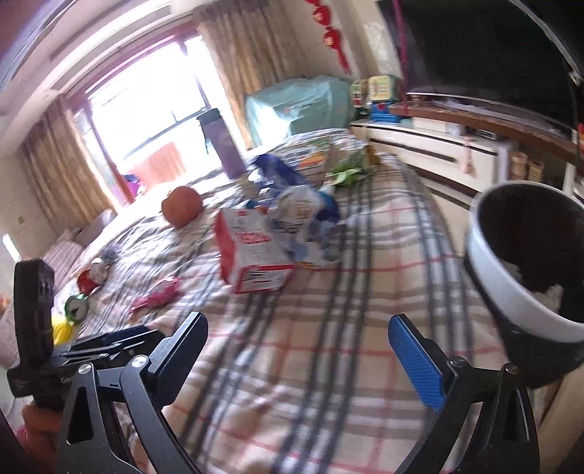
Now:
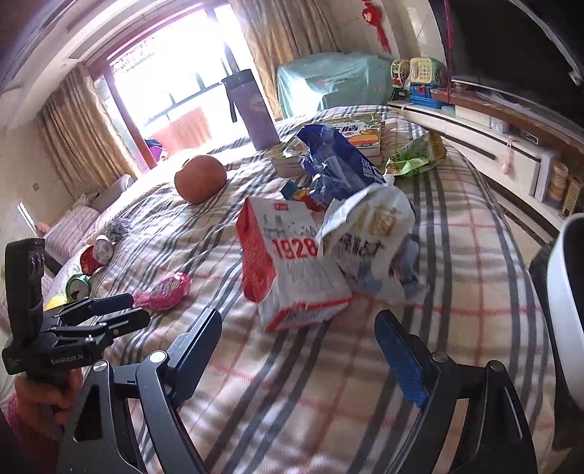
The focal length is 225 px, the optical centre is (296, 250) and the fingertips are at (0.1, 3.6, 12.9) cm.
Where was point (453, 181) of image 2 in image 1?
[382, 182]
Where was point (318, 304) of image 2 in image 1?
[267, 266]
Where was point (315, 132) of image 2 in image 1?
[264, 161]
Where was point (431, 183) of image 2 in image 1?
[364, 186]
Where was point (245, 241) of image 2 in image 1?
[219, 239]
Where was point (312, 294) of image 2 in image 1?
[263, 261]
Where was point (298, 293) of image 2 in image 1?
[253, 260]
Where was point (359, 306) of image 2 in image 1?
[303, 275]
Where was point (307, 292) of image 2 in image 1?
[259, 260]
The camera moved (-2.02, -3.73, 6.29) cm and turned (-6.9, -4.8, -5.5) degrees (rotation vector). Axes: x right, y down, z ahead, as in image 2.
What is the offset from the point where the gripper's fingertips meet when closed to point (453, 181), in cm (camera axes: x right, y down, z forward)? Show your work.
In image 1: (382, 182)
Lens distortion: too large to triangulate
Depth ≈ 19.1 cm
Right of the camera ≈ 16.9 cm
Down from the camera ≈ -7.4 cm
From the fingertips = (right, down, depth) - fingertips = (16.9, -7.4, 19.1) - (0.1, 3.6, 12.9) = (16.8, -11.0, 6.2) cm
Would the fingertips close on that exact spot? no
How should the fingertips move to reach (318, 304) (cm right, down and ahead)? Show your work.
In image 1: (267, 266)
Lens distortion: small
Without the rotation = (267, 266) rotated by (6.9, 4.8, 5.5) degrees = (286, 237)
Disparity in y = 237 - 304 = -67 px
Pixels from centre = 237 - 250 = -13 px
Depth = (focal length × move down - pixels from centre × move ahead) / disparity = (225 × (-3.73) - (-13) × 6.29) / (-67) = (-839.25 - (-81.77)) / (-67) = -757.48 / (-67) = 11.3 cm
Right of the camera = (x - centre x) × depth / focal length = (318 - 296) × 11.3 / 225 = 1.1 cm
Down from the camera = (y - centre y) × depth / focal length = (304 - 250) × 11.3 / 225 = 2.7 cm
From the fingertips = (right, down, depth) - fingertips = (1.1, 2.7, 11.3) - (0.1, 3.6, 12.9) = (1.0, -0.9, -1.6) cm
Would the fingertips close on that exact spot? maybe
